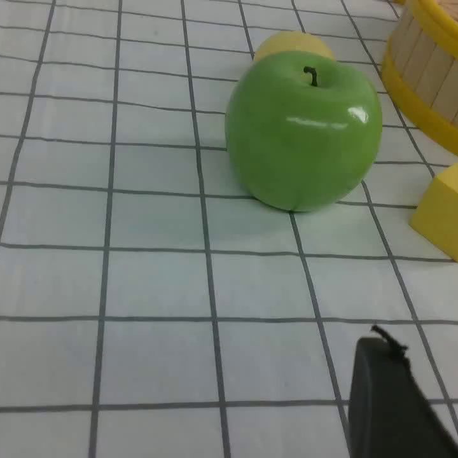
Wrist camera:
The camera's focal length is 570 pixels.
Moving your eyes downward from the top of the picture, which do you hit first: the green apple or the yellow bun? the yellow bun
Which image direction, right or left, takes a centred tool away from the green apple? left
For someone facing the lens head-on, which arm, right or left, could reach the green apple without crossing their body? left
